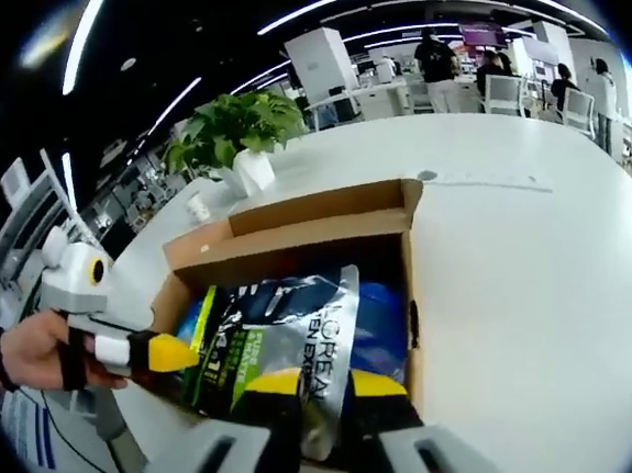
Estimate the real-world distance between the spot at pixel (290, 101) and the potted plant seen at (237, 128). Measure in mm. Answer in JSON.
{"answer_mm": 176}
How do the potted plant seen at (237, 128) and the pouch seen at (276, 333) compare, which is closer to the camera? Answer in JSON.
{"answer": "pouch"}
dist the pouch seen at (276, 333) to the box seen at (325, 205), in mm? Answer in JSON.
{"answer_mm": 232}
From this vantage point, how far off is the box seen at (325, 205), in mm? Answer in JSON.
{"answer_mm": 340}
